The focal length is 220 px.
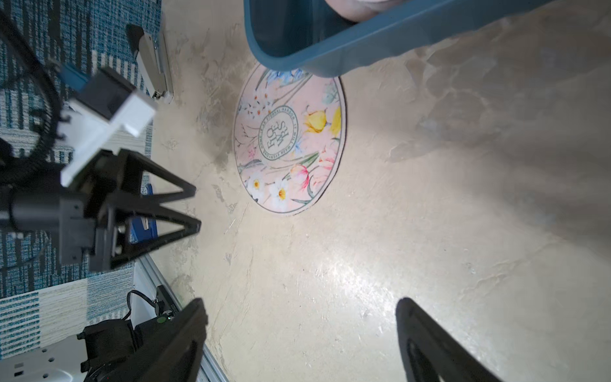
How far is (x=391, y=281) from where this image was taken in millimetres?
183

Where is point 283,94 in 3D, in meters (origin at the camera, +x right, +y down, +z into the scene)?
(-0.025, -0.104, 0.251)

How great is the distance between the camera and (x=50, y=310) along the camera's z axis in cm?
55.5

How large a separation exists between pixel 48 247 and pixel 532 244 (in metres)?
0.85

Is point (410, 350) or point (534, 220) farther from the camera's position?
point (534, 220)

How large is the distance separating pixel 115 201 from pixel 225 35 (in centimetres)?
26.4

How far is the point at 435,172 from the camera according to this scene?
0.528 feet

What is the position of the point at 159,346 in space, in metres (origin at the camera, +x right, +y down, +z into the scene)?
(-0.046, 0.045, 0.068)

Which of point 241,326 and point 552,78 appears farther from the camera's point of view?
point 241,326

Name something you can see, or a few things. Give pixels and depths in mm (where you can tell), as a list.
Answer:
- teal storage box (365, 45)
- stapler (154, 66): 432 mm
- pale pink flower-printed coaster (290, 140): 246 mm

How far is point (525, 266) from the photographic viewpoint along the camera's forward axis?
134 mm

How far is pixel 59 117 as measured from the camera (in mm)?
168

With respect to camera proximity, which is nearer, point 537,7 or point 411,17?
point 411,17

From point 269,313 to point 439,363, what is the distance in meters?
0.25

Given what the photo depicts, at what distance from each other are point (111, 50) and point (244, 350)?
25.64 inches

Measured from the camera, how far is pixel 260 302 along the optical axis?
11.38 inches

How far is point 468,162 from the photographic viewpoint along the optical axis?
5.86 inches

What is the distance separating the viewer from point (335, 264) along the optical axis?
0.22 meters
